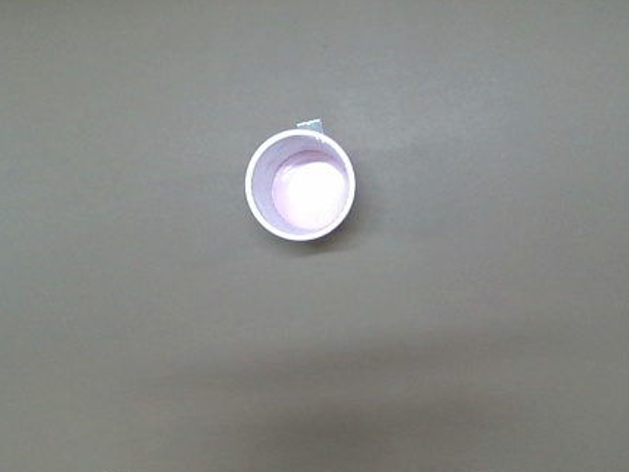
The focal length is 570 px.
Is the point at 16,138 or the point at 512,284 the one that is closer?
the point at 512,284

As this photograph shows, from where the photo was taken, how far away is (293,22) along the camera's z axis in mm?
563

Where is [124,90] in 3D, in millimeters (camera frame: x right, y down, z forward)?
(-186, -142, 578)

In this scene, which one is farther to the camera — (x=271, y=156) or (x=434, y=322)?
(x=434, y=322)

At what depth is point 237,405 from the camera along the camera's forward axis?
57.4 cm

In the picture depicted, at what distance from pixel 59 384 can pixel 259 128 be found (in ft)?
1.095

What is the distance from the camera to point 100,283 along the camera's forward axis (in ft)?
1.916

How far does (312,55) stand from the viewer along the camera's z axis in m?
0.561

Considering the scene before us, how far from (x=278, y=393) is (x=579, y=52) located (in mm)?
442

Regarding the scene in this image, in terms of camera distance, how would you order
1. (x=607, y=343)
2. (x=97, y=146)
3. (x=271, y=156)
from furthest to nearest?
1. (x=97, y=146)
2. (x=607, y=343)
3. (x=271, y=156)

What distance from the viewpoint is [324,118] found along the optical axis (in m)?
0.562

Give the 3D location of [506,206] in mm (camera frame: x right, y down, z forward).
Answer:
(186, -28, 548)

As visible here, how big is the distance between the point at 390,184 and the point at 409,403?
0.719ft

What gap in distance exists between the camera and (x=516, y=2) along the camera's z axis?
0.544 metres

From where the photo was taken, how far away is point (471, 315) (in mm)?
553

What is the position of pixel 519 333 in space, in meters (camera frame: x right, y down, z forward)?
(0.203, 0.096, 0.549)

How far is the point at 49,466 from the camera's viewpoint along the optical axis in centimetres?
59.3

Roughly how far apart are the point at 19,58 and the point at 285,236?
33.6cm

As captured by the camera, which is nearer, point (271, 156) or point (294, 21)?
point (271, 156)

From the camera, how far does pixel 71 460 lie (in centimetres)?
59.1

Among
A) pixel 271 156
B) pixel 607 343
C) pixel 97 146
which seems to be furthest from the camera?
pixel 97 146

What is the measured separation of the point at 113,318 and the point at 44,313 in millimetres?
72

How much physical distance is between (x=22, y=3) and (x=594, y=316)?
2.100 feet
